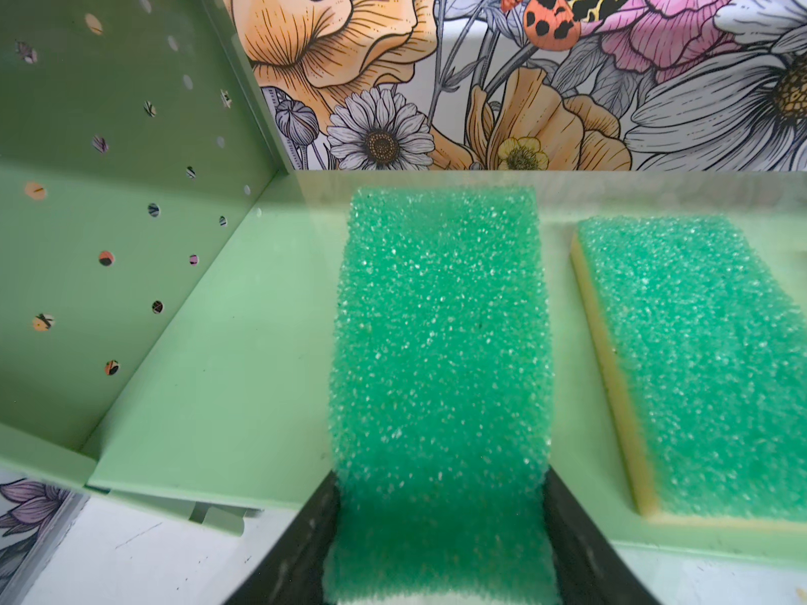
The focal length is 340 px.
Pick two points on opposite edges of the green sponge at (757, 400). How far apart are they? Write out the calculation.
Real size ~ 11.6 cm
Edge pixels: (710, 217), (790, 526)
Apparent size = sqrt((790 - 710)**2 + (526 - 217)**2) = 319 px
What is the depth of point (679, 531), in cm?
10.3
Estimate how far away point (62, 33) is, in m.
0.12
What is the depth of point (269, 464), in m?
0.12
